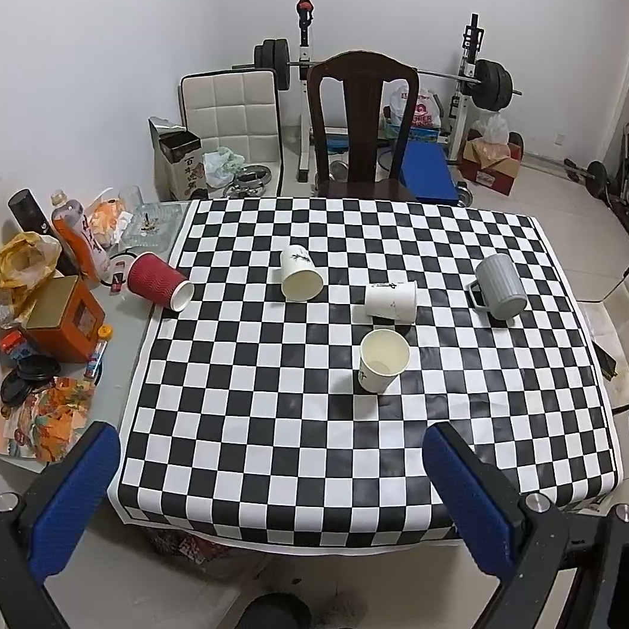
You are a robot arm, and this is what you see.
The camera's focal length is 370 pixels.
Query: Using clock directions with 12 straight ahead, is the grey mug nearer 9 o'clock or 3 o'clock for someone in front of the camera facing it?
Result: 9 o'clock
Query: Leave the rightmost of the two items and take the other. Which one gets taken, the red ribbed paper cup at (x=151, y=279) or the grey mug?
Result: the red ribbed paper cup
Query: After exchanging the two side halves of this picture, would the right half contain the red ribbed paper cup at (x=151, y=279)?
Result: yes
